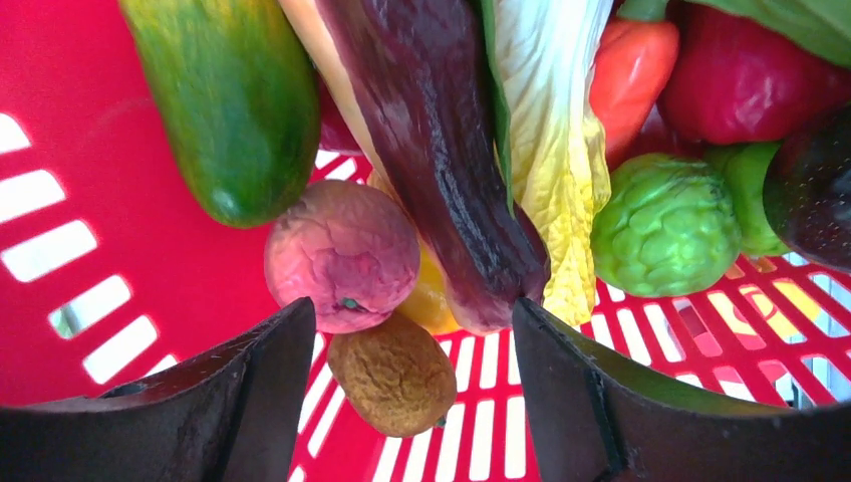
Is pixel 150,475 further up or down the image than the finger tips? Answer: down
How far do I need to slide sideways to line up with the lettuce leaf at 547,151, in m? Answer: right 0.056 meters
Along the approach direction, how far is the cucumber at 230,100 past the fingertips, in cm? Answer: 4.1 centimeters
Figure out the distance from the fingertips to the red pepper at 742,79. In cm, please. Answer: 16.9 centimeters
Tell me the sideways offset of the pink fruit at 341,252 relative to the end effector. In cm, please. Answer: left 2.7 centimeters
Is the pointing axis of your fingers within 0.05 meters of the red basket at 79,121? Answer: no
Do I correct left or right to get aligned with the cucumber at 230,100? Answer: left
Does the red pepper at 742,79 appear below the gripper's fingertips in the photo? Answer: no
